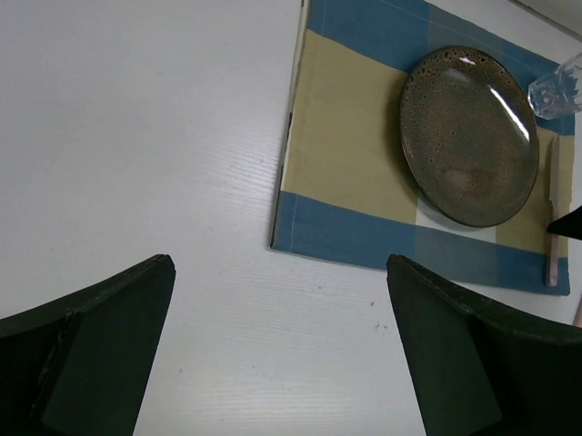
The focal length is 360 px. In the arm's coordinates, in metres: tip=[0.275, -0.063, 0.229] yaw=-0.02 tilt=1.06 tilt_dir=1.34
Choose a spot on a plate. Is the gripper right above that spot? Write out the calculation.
Plate: at (467, 122)
Where the gripper would land: (211, 267)
Gap right in the image ≈ 0.333 m
Gap up in the image ≈ 0.194 m
Image right, in the arm's axes = (cos(yaw), sin(yaw)) = (cos(-0.02), sin(-0.02)) = (1.000, -0.020)
Image up, in the arm's axes = (-sin(yaw), cos(yaw)) = (0.020, 1.000)
Move = gap right · image right + gap up · image up = 0.333 · (1.000, -0.020) + 0.194 · (0.020, 1.000) = (0.337, 0.187) m
Target = tip + move = (0.275, -0.063) + (0.337, 0.187) = (0.612, 0.124) m
Length of the move = √(0.337² + 0.187²) = 0.385 m
Lined up (within 0.02 m)? 0.385 ≥ 0.02, so no
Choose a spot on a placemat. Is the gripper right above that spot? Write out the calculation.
Placemat: at (352, 206)
Where the gripper would land: (211, 267)
Gap right in the image ≈ 0.156 m
Gap up in the image ≈ 0.068 m
Image right, in the arm's axes = (cos(yaw), sin(yaw)) = (cos(-0.02), sin(-0.02)) = (1.000, -0.020)
Image up, in the arm's axes = (-sin(yaw), cos(yaw)) = (0.020, 1.000)
Move = gap right · image right + gap up · image up = 0.156 · (1.000, -0.020) + 0.068 · (0.020, 1.000) = (0.157, 0.065) m
Target = tip + move = (0.275, -0.063) + (0.157, 0.065) = (0.432, 0.002) m
Length of the move = √(0.157² + 0.065²) = 0.170 m
Lined up (within 0.02 m)? 0.170 ≥ 0.02, so no
